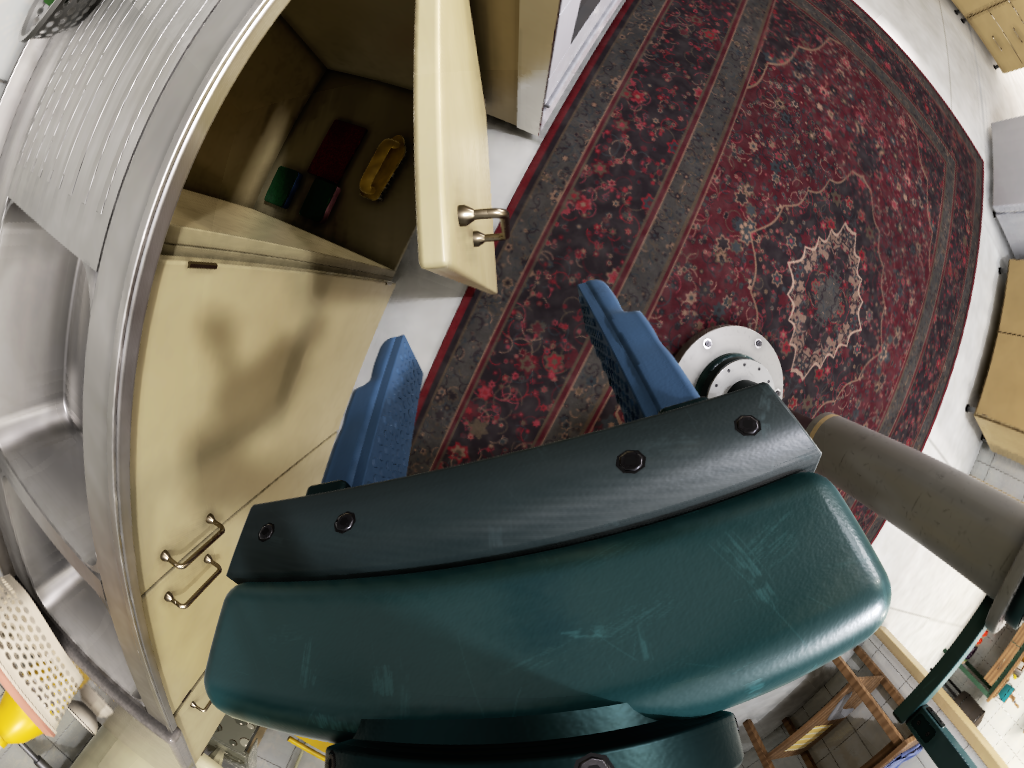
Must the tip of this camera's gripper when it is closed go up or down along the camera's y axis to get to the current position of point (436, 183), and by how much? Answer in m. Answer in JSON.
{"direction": "up", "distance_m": 0.086}

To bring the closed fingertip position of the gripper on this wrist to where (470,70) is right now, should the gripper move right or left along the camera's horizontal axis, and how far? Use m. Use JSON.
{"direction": "left", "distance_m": 0.044}

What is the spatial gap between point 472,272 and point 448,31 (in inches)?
7.75

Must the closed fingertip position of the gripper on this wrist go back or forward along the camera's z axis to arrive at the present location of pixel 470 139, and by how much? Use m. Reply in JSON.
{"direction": "forward", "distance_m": 0.202}

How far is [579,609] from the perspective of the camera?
0.043m

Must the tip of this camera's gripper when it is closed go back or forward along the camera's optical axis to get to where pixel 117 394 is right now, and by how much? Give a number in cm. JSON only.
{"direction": "forward", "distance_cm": 3.4}

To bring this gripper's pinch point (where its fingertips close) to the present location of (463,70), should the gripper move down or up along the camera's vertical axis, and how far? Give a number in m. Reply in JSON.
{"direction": "up", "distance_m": 0.278}

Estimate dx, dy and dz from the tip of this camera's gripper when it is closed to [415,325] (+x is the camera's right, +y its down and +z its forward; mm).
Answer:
(-237, -127, 831)

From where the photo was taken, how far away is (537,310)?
0.970 meters

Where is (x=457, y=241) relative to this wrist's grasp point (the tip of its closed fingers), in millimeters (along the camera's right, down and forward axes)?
(-28, -68, 86)

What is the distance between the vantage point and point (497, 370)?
1.000 metres

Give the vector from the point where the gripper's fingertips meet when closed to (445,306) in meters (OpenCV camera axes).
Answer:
(-0.159, -0.172, 0.821)

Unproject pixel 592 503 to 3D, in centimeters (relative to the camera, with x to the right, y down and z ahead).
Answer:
(1.2, 1.7, 5.6)

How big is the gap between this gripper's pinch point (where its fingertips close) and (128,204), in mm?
272

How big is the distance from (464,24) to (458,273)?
32.6 centimetres

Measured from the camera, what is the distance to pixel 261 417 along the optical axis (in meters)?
0.487

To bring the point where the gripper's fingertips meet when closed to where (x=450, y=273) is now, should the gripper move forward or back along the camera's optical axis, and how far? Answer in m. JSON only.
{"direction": "forward", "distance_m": 0.091}

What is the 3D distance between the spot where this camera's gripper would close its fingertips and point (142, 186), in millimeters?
261

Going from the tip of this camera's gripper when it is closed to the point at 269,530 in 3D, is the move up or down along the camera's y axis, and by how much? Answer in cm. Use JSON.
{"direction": "down", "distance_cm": 5.0}

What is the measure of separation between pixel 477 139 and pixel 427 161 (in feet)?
1.093
